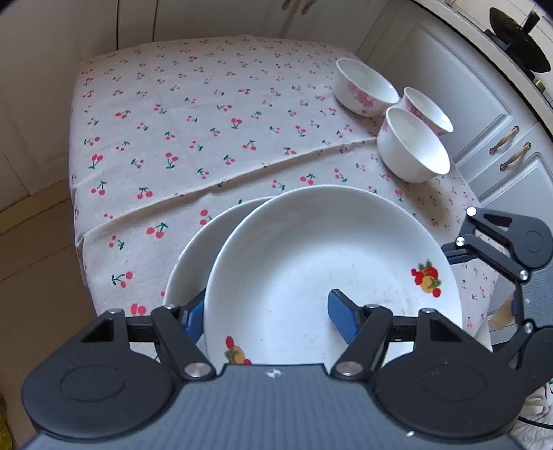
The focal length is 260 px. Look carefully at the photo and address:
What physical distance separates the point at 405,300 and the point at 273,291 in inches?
4.15

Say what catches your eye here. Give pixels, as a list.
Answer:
- dark pan (518,38)

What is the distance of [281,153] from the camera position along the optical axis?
26.1 cm

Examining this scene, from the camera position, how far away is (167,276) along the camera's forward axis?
0.579 ft

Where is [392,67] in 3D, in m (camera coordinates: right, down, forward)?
(0.434, -0.601, 0.726)

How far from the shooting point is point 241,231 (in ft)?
0.48

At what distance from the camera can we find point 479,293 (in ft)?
0.90

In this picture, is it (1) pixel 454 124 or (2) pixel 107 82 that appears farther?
(1) pixel 454 124

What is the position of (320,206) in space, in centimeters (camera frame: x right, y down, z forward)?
(3.2, -1.8, 17.4)

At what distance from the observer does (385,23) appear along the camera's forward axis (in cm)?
63.9

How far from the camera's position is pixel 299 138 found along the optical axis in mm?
281

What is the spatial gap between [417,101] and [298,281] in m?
0.43

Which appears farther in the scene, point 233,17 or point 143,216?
point 233,17

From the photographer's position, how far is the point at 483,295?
10.83 inches

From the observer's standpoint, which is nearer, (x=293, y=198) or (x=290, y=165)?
(x=293, y=198)

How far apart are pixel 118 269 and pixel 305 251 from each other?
0.14 meters

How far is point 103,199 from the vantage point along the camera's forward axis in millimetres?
182

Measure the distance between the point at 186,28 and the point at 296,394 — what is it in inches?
27.16
